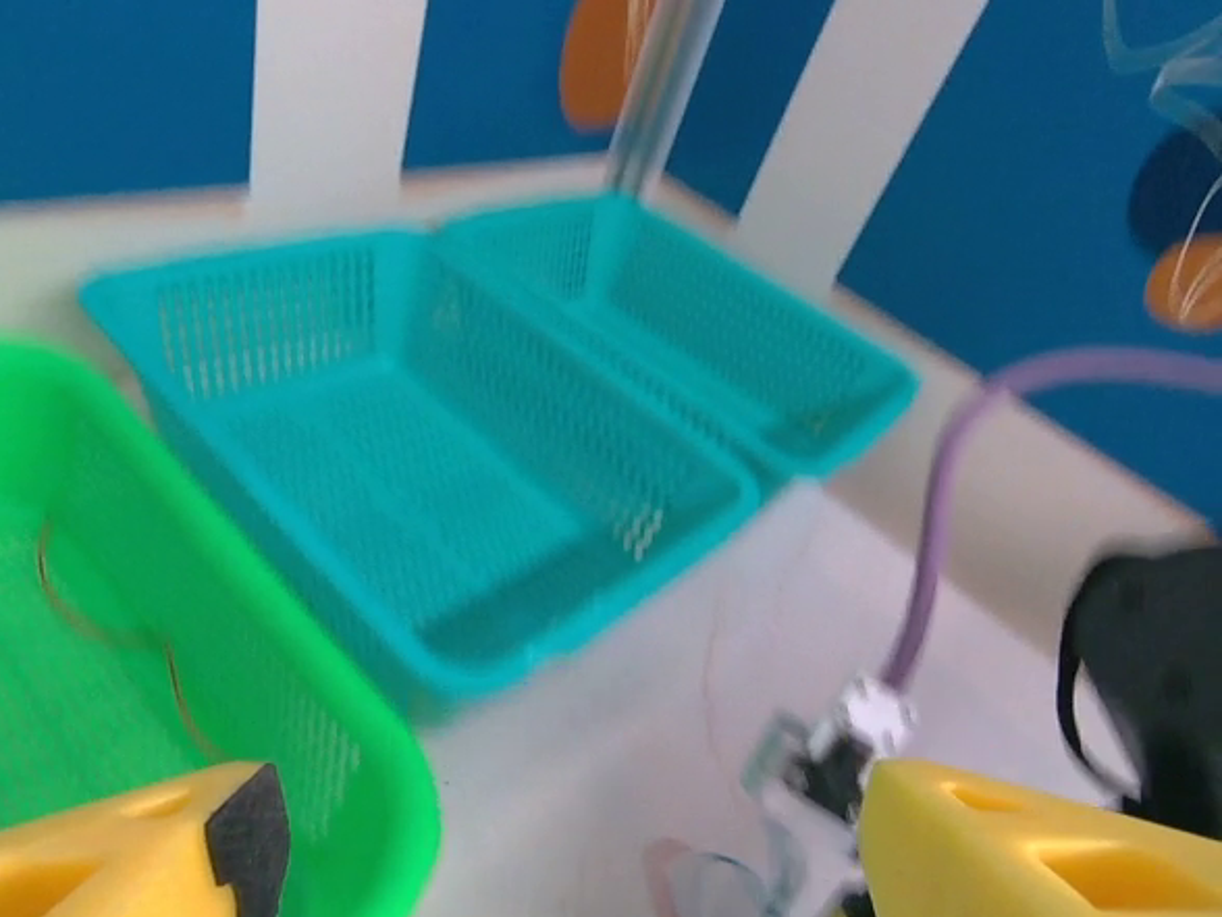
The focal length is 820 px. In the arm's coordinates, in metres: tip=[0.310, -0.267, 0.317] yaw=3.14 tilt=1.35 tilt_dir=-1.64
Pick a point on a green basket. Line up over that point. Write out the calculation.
Green basket: pixel (32, 712)
Spot straight below the gripper: below the picture
Offset right in the picture ≈ -0.176 m
Offset up in the picture ≈ 0.178 m
Picture right, in the arm's axes = (cos(yaw), sin(yaw)) = (cos(3.14), sin(3.14)) = (-1.000, 0.002)
Picture up, in the arm's axes = (-sin(yaw), cos(yaw)) = (-0.002, -1.000)
Move = offset right * picture right + offset up * picture up = -0.176 * (-1.000, 0.002) + 0.178 * (-0.002, -1.000) = (0.176, -0.178) m
New position = tip + move = (0.310, -0.267) + (0.176, -0.178) = (0.486, -0.445) m
Distance to move = sqrt(0.176^2 + (-0.178)^2) = 0.250 m
Already lined up (within 0.02 m)? 0.250 >= 0.02, so no
